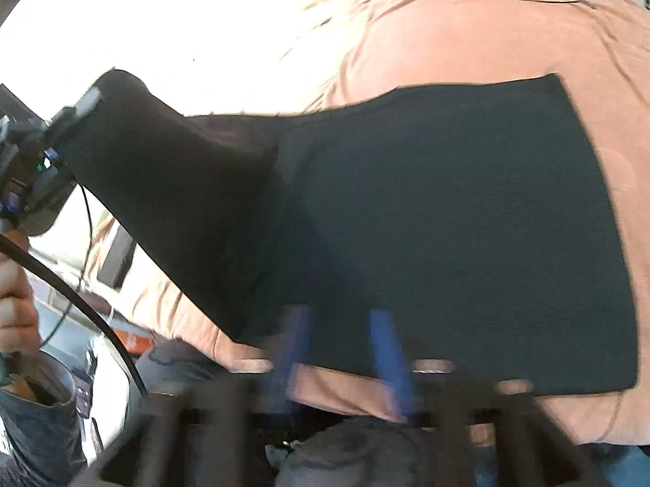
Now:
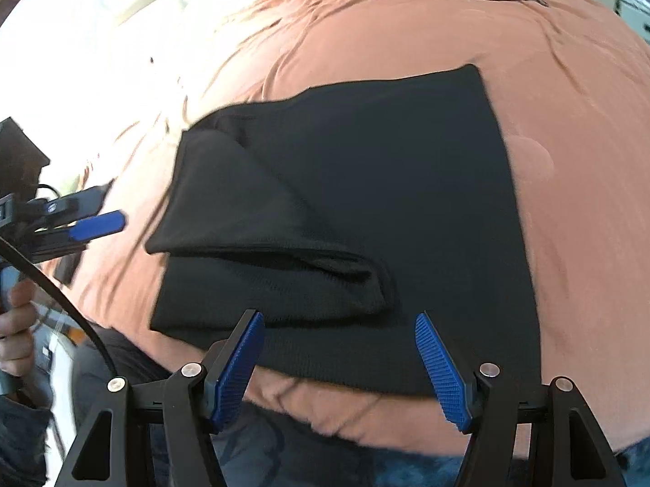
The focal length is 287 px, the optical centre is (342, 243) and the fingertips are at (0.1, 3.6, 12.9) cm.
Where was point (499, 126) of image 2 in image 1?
[589, 139]
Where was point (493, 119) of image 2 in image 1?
[583, 131]
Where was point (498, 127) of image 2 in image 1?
[588, 140]
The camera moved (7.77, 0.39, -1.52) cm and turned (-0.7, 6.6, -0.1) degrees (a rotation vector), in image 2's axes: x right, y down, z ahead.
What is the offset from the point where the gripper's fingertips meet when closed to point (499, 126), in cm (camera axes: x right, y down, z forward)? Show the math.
Same point in image 1: (589, 139)
Lens distortion: too large to triangulate
Depth ~ 24.6 cm
Right of the camera ~ 16.2 cm
Down from the camera ~ -12.0 cm
Offset = (right, down, depth) - fingertips = (16.2, -12.0, 24.6) - (0.1, 3.6, 12.9) = (16.1, -15.6, 11.7) cm
Would the fingertips close on that exact spot? no
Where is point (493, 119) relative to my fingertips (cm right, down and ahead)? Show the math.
Same point in image 1: (583, 131)
Lens distortion: too large to triangulate
Depth ~ 25.1 cm
Right of the camera ~ 15.9 cm
Down from the camera ~ -13.1 cm
Offset = (right, down, depth) - fingertips = (15.9, -13.1, 25.1) - (0.1, 3.6, 12.9) = (15.8, -16.7, 12.2) cm
Would the fingertips close on that exact spot? no
